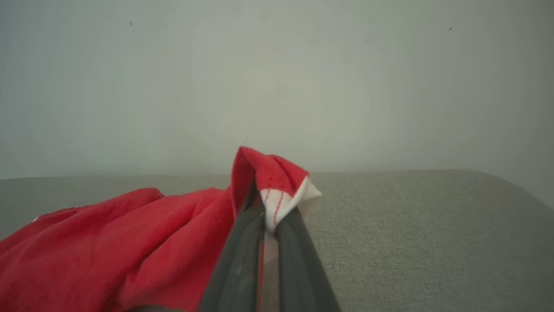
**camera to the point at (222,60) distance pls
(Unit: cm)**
I'd say 39.6 cm.

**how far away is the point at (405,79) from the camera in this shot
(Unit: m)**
Close to 0.381 m.

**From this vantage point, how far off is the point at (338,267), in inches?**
It's about 8.1 in away.

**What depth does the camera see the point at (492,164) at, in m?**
Approximately 0.435 m.

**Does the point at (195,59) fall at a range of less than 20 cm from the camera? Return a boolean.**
false

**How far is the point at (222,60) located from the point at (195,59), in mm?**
Approximately 52 mm.

